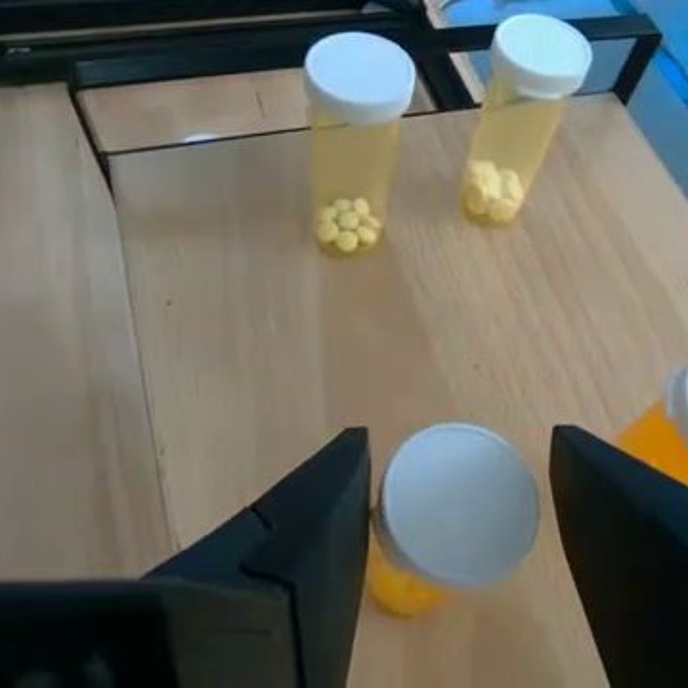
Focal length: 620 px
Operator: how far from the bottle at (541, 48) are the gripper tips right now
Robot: 11.2 centimeters in a straight line.
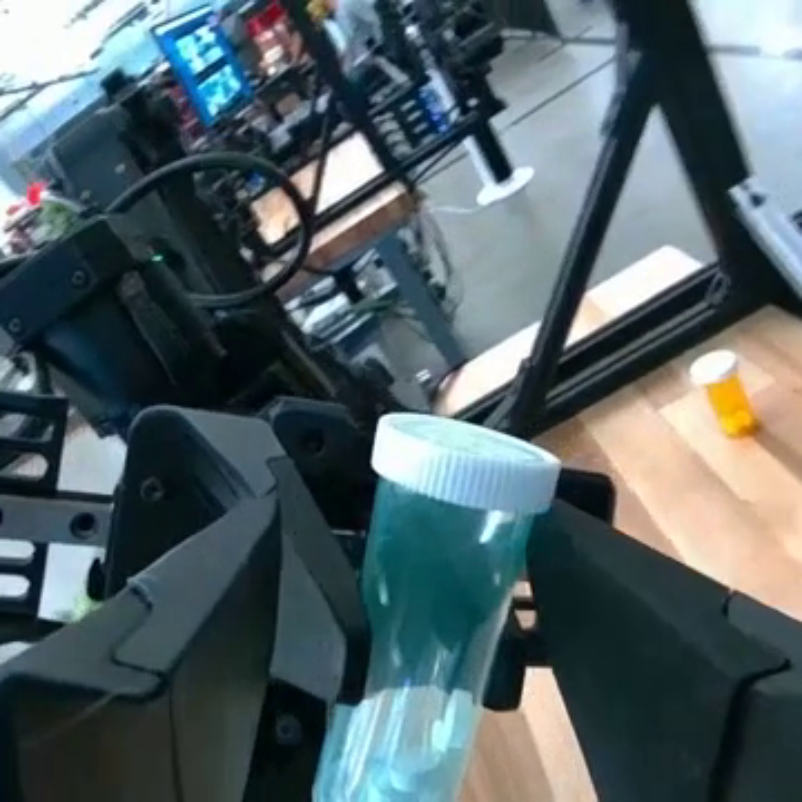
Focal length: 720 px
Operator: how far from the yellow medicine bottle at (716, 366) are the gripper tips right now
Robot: 44.2 centimeters in a straight line.
